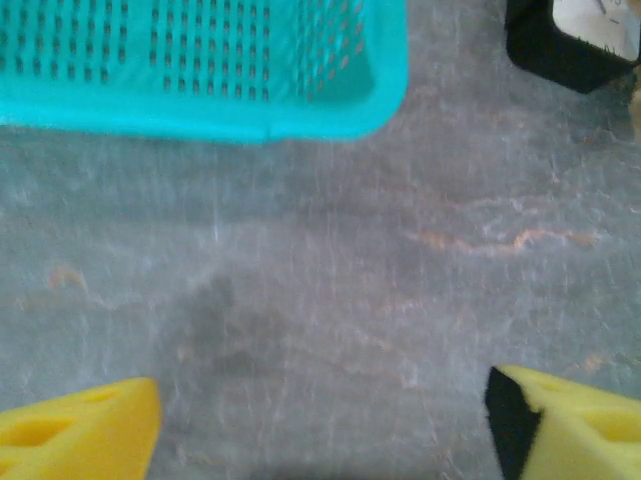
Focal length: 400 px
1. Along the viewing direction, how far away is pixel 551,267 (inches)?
around 12.3 inches
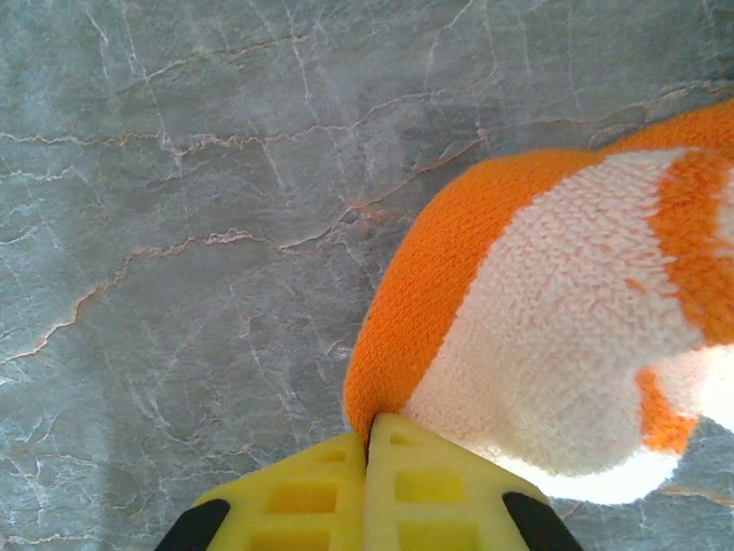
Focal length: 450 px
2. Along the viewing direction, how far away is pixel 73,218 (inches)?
around 5.5 inches
